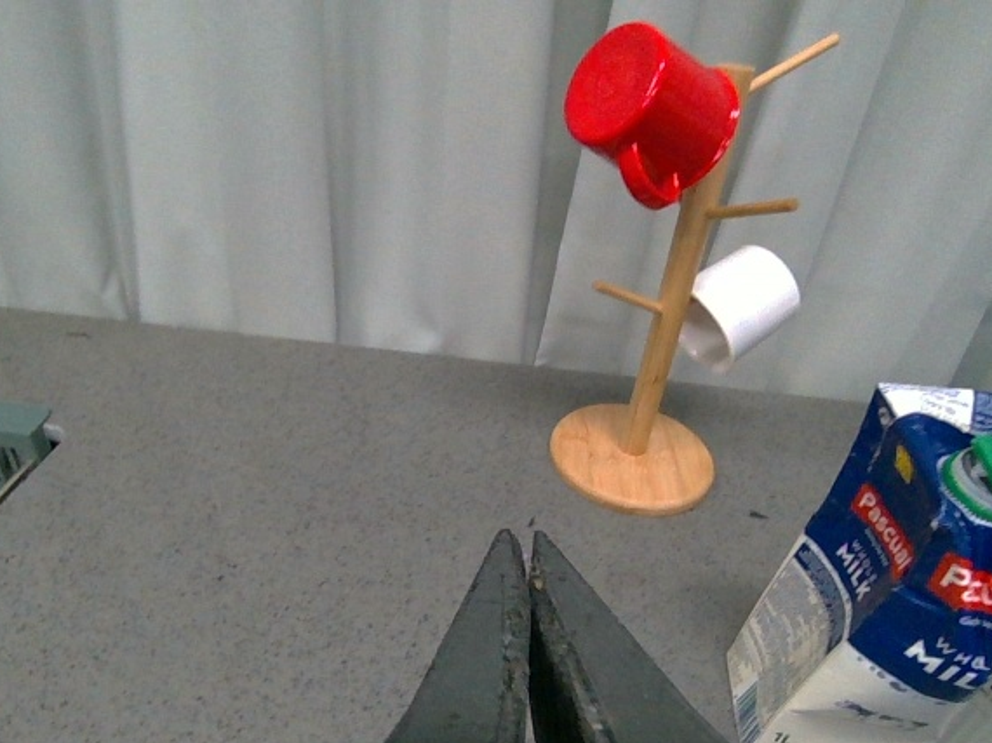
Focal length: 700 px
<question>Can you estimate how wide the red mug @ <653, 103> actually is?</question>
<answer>About 9.4 cm.</answer>
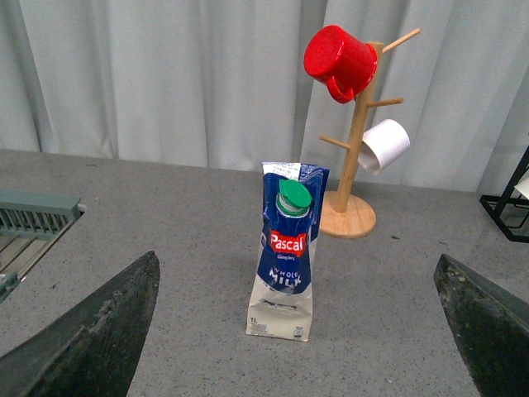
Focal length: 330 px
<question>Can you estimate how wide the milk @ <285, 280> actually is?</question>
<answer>About 5.3 cm.</answer>
